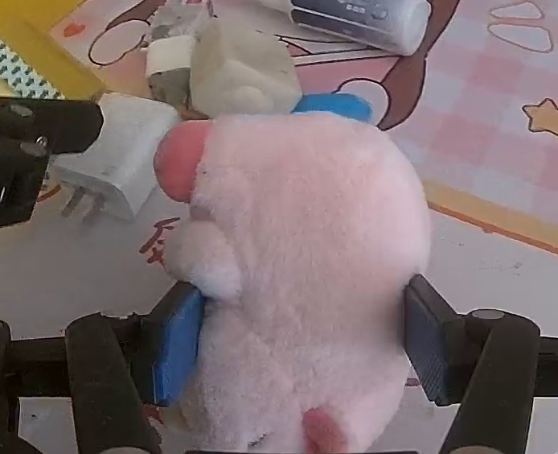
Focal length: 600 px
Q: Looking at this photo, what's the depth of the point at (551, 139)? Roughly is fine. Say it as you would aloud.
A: Twenty-six centimetres.
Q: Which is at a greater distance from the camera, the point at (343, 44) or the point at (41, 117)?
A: The point at (343, 44).
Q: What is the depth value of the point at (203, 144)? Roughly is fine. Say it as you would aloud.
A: Fourteen centimetres.
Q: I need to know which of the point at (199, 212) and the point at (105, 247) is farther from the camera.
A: The point at (105, 247).
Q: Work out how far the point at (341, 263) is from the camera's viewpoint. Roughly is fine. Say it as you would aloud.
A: Thirteen centimetres.
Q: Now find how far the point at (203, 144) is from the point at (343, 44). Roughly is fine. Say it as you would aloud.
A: Twenty-one centimetres.
